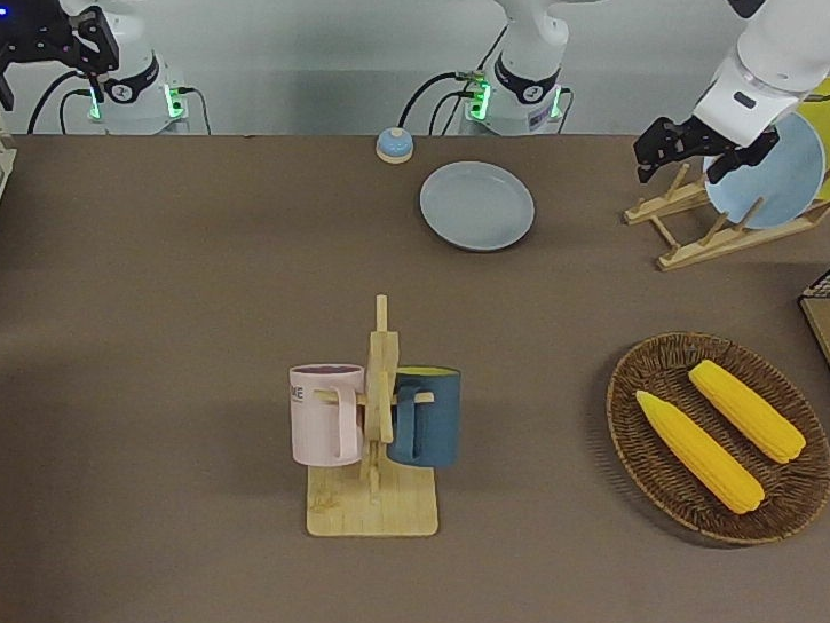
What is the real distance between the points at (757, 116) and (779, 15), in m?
0.10
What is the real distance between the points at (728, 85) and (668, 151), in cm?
13.9
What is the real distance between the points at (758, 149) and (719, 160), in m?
0.05
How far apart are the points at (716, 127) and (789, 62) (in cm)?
8.2
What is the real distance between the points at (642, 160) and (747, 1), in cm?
20.9
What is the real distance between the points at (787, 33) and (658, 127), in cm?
17.8
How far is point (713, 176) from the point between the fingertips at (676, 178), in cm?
4.5
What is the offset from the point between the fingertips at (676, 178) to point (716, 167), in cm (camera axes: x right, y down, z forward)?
4.3, -1.1, -1.4
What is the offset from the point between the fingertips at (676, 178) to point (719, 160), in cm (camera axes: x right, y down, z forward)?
4.4, -1.9, -2.1
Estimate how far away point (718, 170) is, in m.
0.87
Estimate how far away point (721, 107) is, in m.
0.69
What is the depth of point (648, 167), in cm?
85.3
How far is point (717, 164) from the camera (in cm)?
87.7
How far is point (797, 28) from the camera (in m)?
0.63
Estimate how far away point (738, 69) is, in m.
0.70
